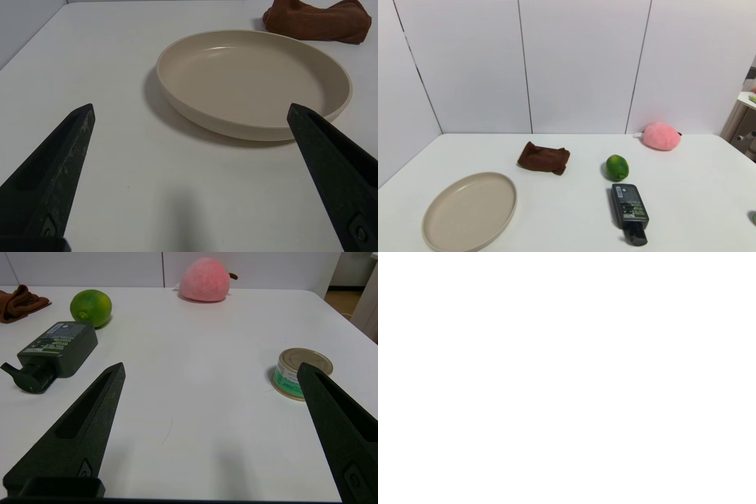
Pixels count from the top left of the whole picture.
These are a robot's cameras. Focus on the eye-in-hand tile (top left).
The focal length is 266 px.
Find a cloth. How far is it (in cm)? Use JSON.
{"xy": [317, 20], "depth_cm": 40.1}
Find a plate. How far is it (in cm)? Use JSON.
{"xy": [253, 78], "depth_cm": 33.4}
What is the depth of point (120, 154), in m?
0.257
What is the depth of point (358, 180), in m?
0.075
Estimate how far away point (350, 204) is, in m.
0.079
